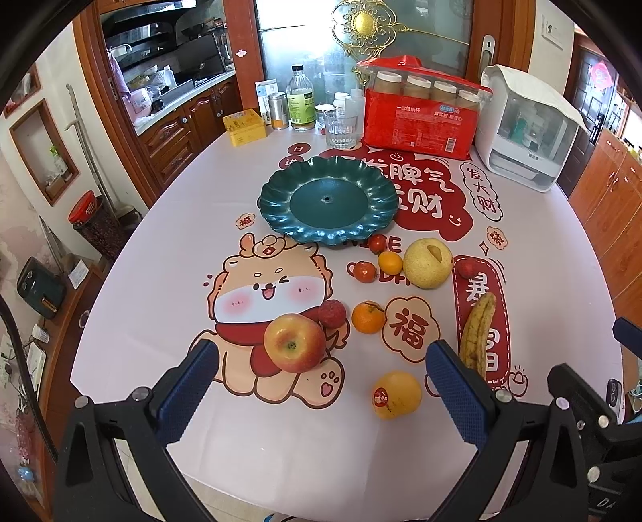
> Pixel (423, 163) vs pixel (124, 394): how much deeper into the scene is the first, in cm? Return JSON.
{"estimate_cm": 26.0}
> Camera distance of pixel (463, 178), in cm? Return JSON.
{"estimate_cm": 47.8}
> How far are pixel (220, 73) and pixel (492, 94) from each other, in cm? Return JSON.
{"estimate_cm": 209.3}
> What's the distance from my viewpoint to pixel (515, 154), in cm? Return JSON.
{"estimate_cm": 40.7}
> Pixel (492, 94) nearer to the lens than pixel (220, 73)? Return JSON.
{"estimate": true}
> Estimate how far pixel (463, 178) lies from pixel (515, 154) in the physical scene. (in cm) Return JSON.
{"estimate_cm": 17.0}
> please estimate depth for pixel (399, 312)
(in cm) Return JSON.
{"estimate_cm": 31.2}
